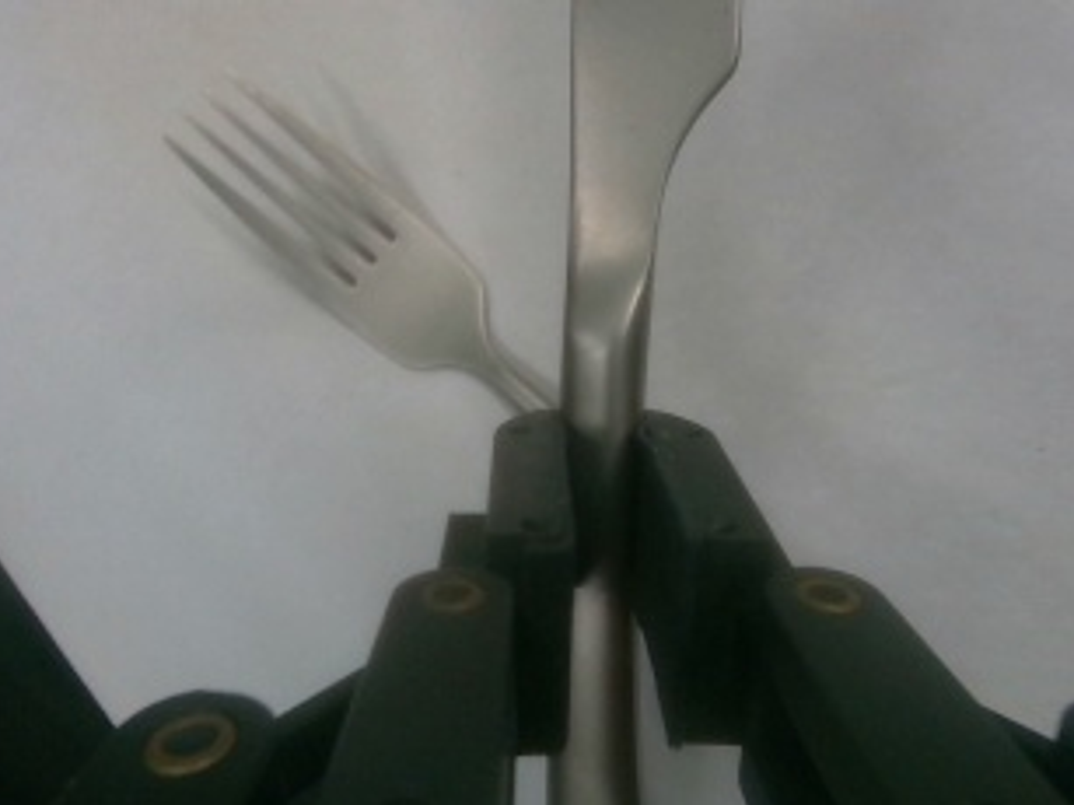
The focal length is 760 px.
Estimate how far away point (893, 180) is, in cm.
13.6
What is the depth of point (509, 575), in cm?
7.0
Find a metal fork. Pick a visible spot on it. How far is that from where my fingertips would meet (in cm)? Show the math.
Where the fingertips would meet: pixel (591, 465), depth ≈ 11.2 cm
Metal fork: pixel (376, 260), depth ≈ 14.8 cm
Forward = object depth - fingertip depth = 14.8 - 11.2 = 3.6 cm
Right of the fingertips ≈ -3.9 cm
Down from the fingertips ≈ -3.8 cm
Straight-line distance = sqrt(forward^2 + right^2 + down^2) = sqrt(3.6^2 + (-3.9)^2 + (-3.8)^2) = 6.5 cm
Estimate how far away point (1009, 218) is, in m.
0.132
